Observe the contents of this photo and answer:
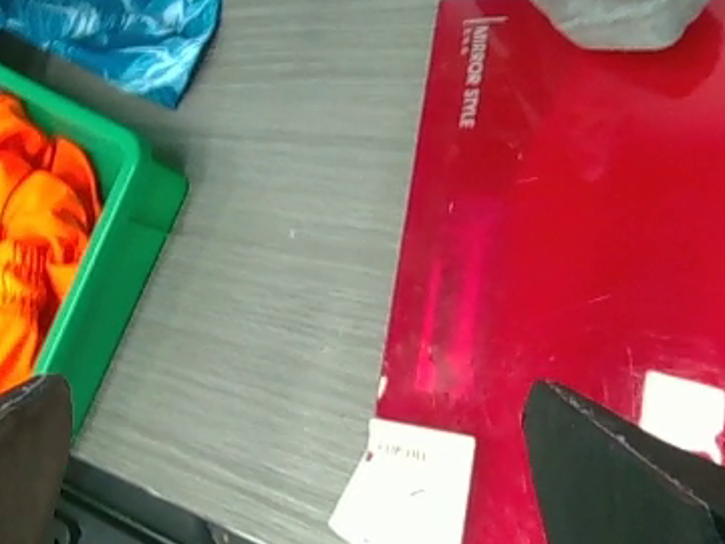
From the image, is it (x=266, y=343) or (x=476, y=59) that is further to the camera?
(x=266, y=343)

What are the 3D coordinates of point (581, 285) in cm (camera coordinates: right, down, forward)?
(9.9, 0.6, 36.7)

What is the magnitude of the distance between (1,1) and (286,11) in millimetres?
178

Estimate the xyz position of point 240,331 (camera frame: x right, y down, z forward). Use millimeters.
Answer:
(-74, 36, 469)

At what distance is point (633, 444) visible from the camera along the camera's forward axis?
109 millimetres

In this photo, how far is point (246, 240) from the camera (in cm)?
47.9

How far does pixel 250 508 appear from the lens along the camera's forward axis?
44.2cm

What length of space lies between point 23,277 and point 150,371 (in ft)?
0.324

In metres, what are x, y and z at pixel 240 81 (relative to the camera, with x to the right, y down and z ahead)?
(-0.079, -0.122, 0.508)

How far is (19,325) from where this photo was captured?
18.37 inches

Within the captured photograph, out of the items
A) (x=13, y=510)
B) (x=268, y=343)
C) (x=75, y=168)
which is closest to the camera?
(x=13, y=510)

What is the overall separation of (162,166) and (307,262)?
11.4 centimetres

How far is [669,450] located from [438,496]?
0.918 feet

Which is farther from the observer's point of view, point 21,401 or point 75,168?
point 75,168

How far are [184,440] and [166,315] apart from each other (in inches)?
3.22

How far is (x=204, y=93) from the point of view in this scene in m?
0.523

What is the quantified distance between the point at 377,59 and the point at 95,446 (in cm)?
30.7

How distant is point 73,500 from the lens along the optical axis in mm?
519

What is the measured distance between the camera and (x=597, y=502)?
0.115 m

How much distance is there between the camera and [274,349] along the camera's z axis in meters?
0.454

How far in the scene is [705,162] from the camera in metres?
0.353

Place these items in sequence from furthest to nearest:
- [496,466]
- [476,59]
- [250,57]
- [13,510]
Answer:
[250,57] → [476,59] → [496,466] → [13,510]

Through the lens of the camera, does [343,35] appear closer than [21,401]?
No
